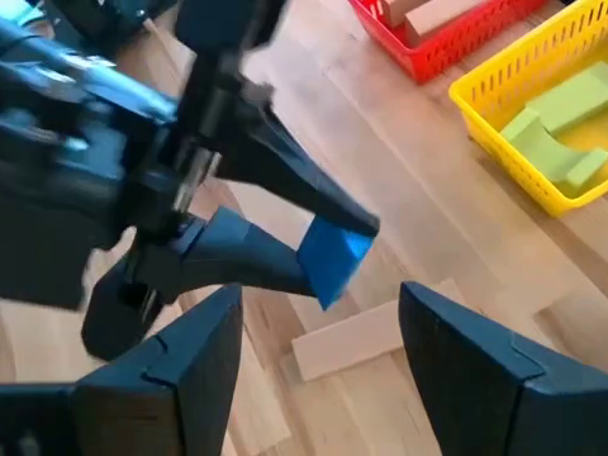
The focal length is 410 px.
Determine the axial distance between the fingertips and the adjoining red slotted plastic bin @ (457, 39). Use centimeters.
26.8 cm
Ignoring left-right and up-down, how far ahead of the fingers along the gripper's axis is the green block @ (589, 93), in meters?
0.204 m
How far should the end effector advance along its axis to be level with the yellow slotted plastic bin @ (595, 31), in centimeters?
22.9 cm
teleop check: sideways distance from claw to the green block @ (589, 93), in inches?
right 8.0 in
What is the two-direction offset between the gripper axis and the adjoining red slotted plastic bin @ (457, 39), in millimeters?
right 129 mm, then up 84 mm
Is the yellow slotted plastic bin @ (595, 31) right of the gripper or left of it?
right
